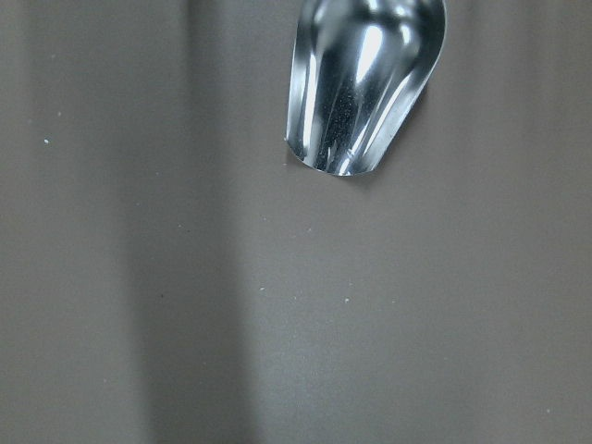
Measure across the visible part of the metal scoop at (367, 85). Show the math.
Actual size: about 9.2 cm
Opposite edges: (289, 78), (423, 91)
Apparent size = sqrt((423 - 289)^2 + (91 - 78)^2) = 135 px
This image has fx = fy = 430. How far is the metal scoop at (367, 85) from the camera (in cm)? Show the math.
Depth = focal length * actual size / apparent size = 430 * 9.2 / 135 = 29.3 cm
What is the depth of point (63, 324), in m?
0.340
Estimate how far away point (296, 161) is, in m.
0.325
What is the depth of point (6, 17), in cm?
31.5
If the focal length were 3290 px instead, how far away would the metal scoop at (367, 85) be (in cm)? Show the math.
Depth = focal length * actual size / apparent size = 3290 * 9.2 / 135 = 224.2 cm
